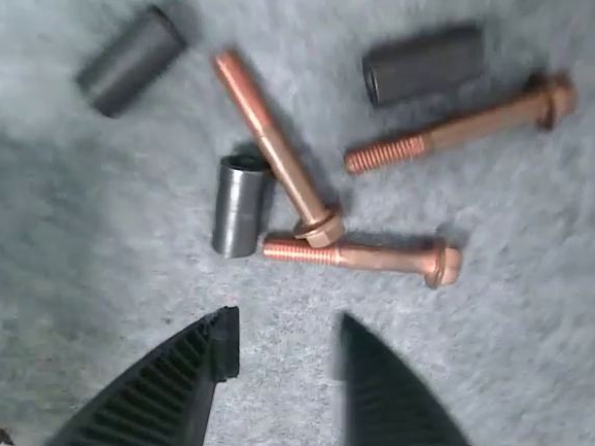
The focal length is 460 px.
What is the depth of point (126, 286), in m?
0.194
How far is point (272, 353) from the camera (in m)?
0.211
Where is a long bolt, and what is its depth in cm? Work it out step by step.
Location: (319, 227)
Edge pixels: (214, 62), (329, 244)
Size in the image = √((329 - 214)² + (244 - 62)²) = 215 px
True size ≈ 7.2 cm
Distance = focal length · true size / size in the image = 460 · 7.2 / 215 = 15.4 cm
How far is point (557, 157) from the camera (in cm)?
16.9
